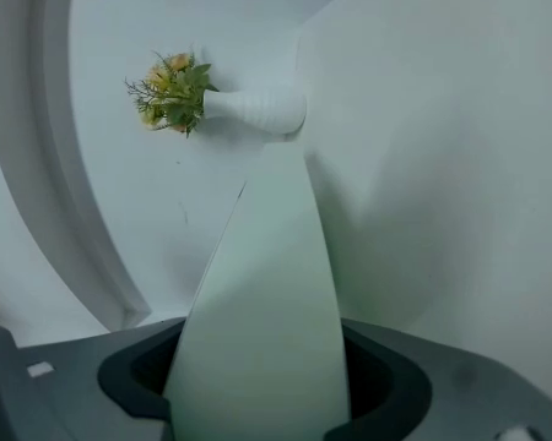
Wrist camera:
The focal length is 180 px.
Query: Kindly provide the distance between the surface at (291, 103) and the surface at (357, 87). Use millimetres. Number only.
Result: 175
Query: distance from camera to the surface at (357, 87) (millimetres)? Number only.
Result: 205
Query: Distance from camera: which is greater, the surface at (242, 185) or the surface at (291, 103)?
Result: surface at (242, 185)
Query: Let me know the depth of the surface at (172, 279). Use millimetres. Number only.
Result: 694
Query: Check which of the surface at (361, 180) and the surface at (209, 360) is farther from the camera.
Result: surface at (361, 180)
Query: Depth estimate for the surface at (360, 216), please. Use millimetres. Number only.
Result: 217
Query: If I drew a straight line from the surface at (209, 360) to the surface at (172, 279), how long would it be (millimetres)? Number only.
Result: 769
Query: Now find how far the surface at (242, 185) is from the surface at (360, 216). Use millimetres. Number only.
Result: 385
